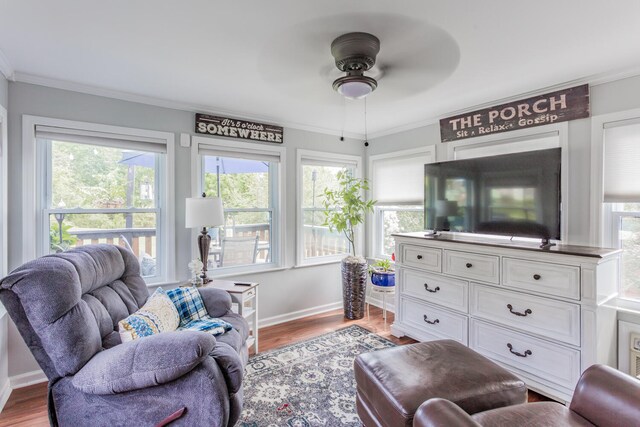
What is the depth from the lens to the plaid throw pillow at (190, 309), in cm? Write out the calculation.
Edge pixels: (179, 286), (193, 321)
Physical size across the view ≈ 27.1 cm
Size in the image = √((193 − 179)² + (321 − 286)²) = 38 px
Focal length ≈ 320 px
Depth = focal length × physical size ÷ size in the image = 320 × 27.1 ÷ 38 = 228.2 cm
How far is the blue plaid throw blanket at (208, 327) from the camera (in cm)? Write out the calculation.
Edge pixels: (187, 321), (231, 329)
Physical size across the view ≈ 29.4 cm
Size in the image = √((231 − 187)² + (329 − 321)²) = 45 px
Depth = focal length × physical size ÷ size in the image = 320 × 29.4 ÷ 45 = 209.1 cm
